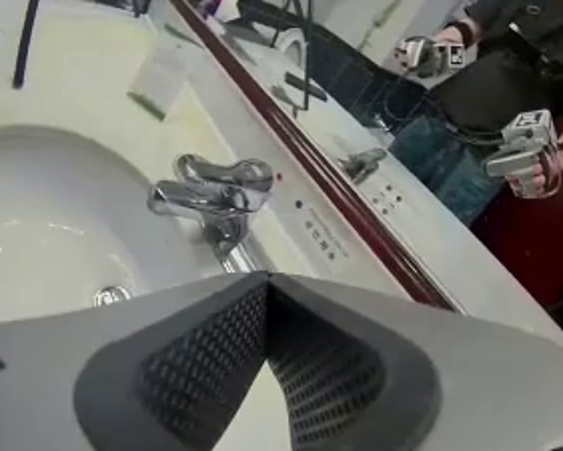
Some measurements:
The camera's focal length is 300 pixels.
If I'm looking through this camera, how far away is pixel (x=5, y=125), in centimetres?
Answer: 30.1
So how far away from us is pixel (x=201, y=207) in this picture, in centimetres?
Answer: 31.9
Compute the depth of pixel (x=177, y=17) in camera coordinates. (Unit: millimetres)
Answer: 579
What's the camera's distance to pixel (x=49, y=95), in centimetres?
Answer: 36.5
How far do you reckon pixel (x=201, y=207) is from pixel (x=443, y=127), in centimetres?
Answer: 86.3
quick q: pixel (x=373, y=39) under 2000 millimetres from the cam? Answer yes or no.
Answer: Yes
